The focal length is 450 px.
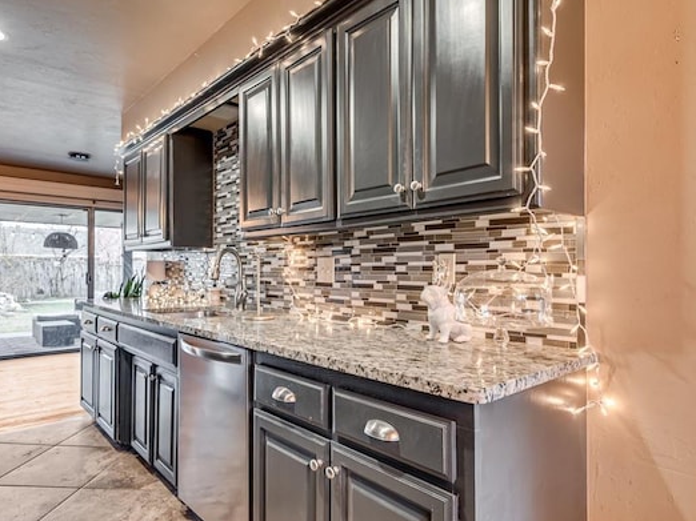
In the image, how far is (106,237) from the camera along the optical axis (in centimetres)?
664

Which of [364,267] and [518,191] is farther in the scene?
[364,267]

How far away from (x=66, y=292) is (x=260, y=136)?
563 centimetres

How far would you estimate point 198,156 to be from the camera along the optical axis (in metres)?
3.11

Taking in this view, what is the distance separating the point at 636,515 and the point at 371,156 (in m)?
1.32

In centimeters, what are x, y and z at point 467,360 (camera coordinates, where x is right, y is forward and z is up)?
(32, 122, -27)

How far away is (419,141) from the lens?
1425 millimetres

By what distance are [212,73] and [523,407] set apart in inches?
101

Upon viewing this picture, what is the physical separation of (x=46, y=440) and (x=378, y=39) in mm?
3245

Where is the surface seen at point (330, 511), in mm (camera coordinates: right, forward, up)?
(-51, 1244, -703)

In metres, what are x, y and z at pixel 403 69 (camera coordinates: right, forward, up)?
(0.17, 1.48, 0.61)

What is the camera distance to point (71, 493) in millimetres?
2259

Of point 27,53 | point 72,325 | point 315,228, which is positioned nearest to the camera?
point 315,228

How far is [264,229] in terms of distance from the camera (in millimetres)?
2147

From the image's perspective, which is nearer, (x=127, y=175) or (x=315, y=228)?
(x=315, y=228)

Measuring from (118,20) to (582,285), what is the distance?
9.07 ft

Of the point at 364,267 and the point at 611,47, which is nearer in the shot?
the point at 611,47

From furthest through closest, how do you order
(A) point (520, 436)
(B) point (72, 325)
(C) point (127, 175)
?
1. (B) point (72, 325)
2. (C) point (127, 175)
3. (A) point (520, 436)

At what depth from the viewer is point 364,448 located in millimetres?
1156

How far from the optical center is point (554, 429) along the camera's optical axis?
1185 mm

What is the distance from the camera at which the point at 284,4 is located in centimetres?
221

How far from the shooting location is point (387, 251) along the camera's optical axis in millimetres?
1923

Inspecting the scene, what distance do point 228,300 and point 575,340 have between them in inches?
85.8
